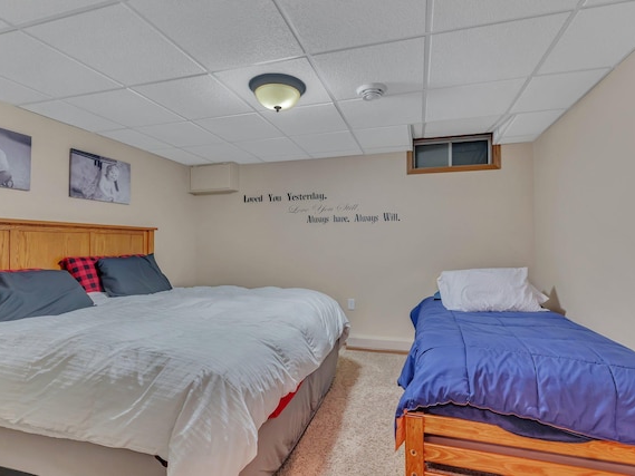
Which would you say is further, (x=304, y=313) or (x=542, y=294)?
(x=542, y=294)

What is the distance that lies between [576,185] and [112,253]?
4150mm

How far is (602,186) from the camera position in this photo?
2.15m

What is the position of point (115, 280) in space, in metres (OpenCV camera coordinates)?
(-1.77, 0.37, 2.82)

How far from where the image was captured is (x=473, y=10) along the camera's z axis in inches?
58.0

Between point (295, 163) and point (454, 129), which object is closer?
point (454, 129)

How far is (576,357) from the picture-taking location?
5.25ft

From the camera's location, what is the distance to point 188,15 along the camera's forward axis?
1.52 metres

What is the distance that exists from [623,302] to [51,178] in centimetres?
432

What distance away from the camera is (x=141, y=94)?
2297mm

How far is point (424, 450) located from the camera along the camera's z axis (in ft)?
5.10

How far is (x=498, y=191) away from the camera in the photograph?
11.2 ft

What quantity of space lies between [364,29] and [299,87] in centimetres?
65

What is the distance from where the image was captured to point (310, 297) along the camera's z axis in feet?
8.95

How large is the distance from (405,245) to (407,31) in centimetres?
242

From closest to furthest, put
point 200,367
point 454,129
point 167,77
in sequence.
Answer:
1. point 200,367
2. point 167,77
3. point 454,129

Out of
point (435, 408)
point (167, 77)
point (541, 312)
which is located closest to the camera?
point (435, 408)

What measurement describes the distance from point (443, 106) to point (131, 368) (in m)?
2.67

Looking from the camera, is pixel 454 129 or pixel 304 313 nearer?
pixel 304 313

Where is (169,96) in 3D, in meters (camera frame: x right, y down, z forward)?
(-1.08, -1.03, 2.33)

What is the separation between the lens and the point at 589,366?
1508mm

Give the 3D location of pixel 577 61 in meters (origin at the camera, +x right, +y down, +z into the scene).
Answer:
(1.54, -1.04, 1.89)

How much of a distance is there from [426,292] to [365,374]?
46.6 inches
